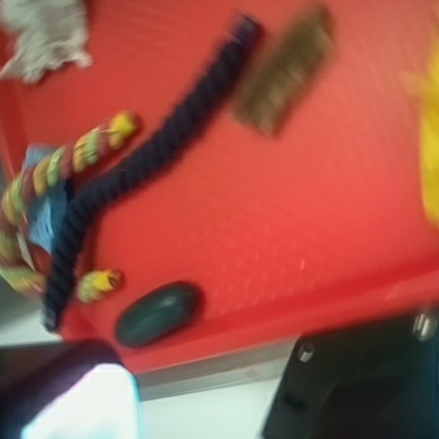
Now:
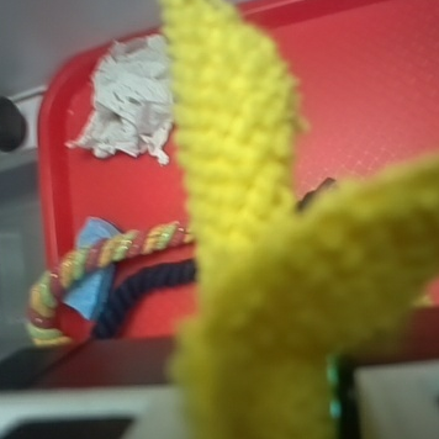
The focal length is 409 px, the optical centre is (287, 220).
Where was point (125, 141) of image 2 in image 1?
[42, 53]
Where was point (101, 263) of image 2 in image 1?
[38, 190]
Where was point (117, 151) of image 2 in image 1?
[45, 68]
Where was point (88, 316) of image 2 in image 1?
[49, 249]
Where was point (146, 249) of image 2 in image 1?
[76, 164]
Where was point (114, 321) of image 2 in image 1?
[68, 250]
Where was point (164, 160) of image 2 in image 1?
[86, 62]
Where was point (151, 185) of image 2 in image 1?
[81, 96]
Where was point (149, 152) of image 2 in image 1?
[72, 59]
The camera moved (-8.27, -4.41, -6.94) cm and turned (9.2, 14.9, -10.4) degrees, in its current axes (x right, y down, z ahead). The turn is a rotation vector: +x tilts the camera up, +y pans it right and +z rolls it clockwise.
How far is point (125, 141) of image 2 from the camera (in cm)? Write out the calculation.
In image 1: (42, 53)
Lens distortion: too large to triangulate
Depth ~ 28.8 cm
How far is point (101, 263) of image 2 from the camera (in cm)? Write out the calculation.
In image 1: (38, 190)
Lens distortion: too large to triangulate
Depth ~ 26.6 cm
